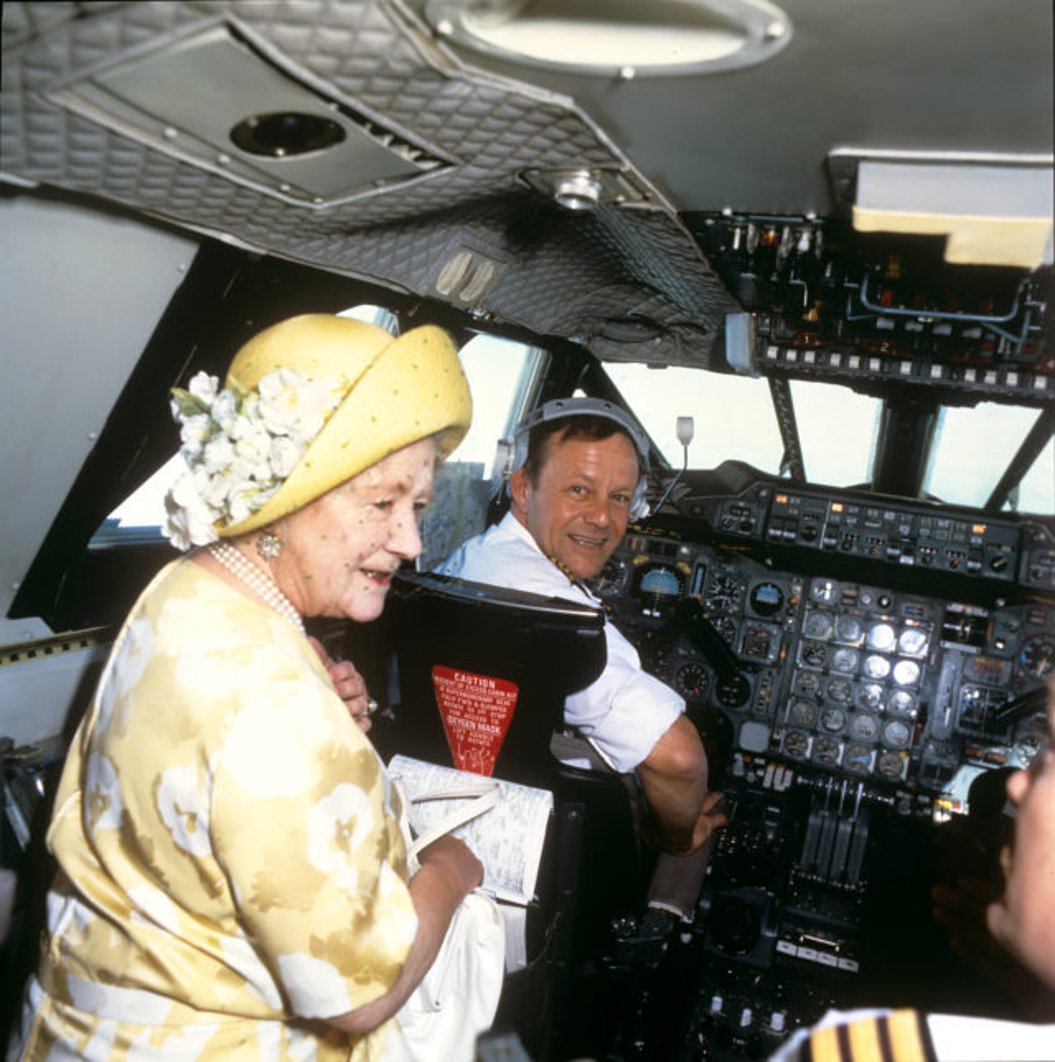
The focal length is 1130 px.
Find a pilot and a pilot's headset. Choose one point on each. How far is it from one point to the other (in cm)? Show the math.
Pilot: pixel (557, 561), depth ≈ 174.2 cm
Pilot's headset: pixel (586, 411), depth ≈ 172.5 cm
Offset in the image plane ≈ 23.4 cm
Depth offset = 174.2 − 172.5 = 1.7 cm
Straight-line distance = √(offset in the image plane² + depth offset²) = √(23.4² + 1.7²) = 23.5 cm
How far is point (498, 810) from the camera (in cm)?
119.4
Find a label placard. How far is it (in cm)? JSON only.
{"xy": [473, 714], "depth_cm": 128.0}
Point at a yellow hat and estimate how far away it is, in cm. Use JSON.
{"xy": [368, 399], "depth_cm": 99.9}
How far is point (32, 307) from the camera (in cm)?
114.6
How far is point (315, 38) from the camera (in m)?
0.91
